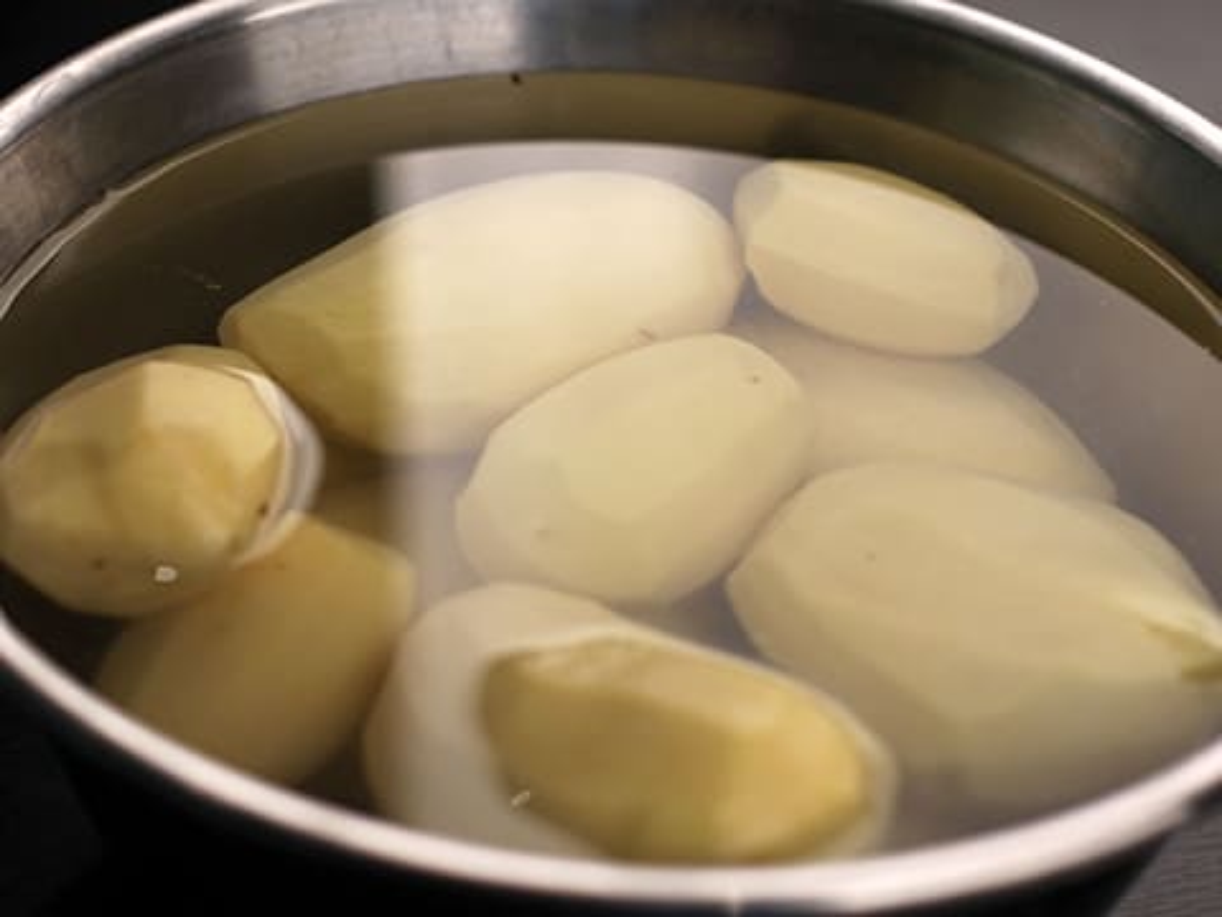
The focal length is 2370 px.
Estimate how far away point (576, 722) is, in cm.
40.8
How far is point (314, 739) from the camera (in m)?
0.428
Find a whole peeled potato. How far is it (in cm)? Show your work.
Pixel: (614, 742)
Opposite edges: (380, 696), (889, 793)
Apparent span = √((889 - 380)² + (793 - 696)²) = 518 px
Real span ≈ 9.0 cm
Distance from the camera = focal length · real span / apparent span = 2370 · 9.0 / 518 = 41.2 cm
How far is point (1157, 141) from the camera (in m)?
0.520
